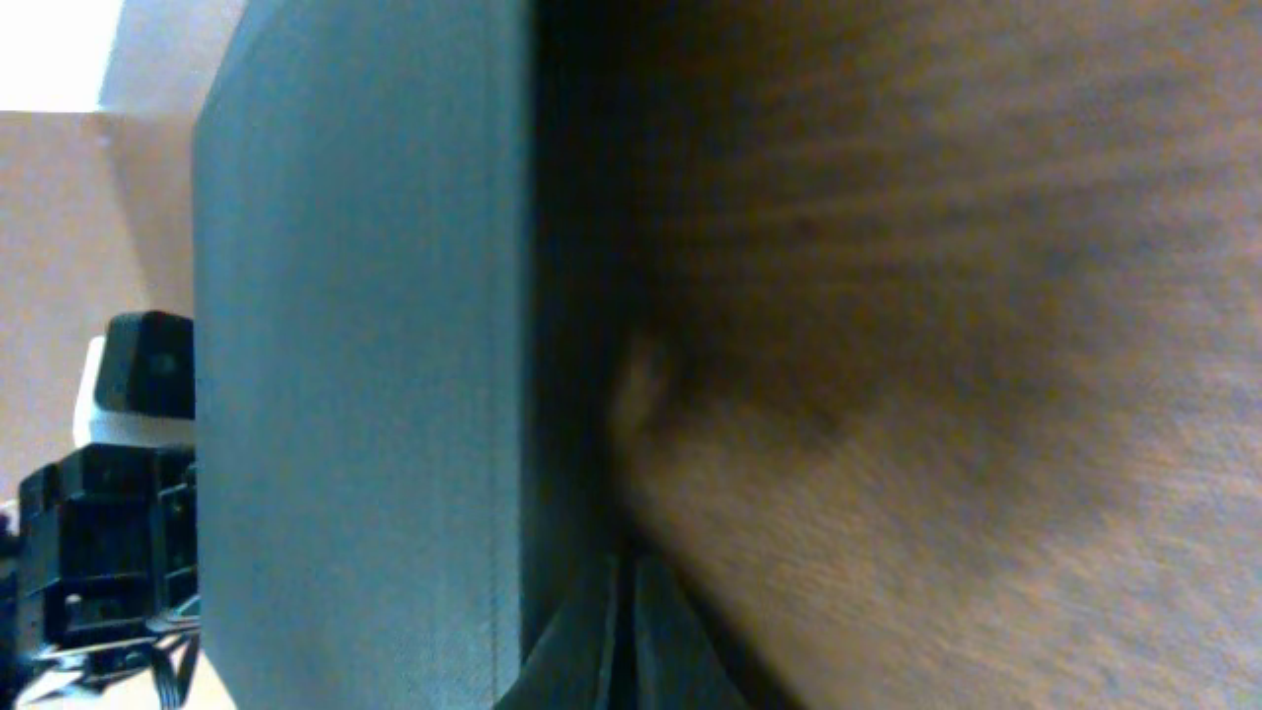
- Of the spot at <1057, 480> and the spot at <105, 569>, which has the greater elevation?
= spot at <105, 569>
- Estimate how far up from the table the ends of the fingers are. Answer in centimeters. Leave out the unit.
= 4.8
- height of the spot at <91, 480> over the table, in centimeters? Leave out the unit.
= 10.1
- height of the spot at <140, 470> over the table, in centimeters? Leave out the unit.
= 8.6
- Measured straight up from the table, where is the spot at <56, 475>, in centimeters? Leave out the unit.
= 10.9
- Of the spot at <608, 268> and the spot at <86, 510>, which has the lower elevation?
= spot at <608, 268>
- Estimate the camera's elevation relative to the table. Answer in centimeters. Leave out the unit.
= 10.3
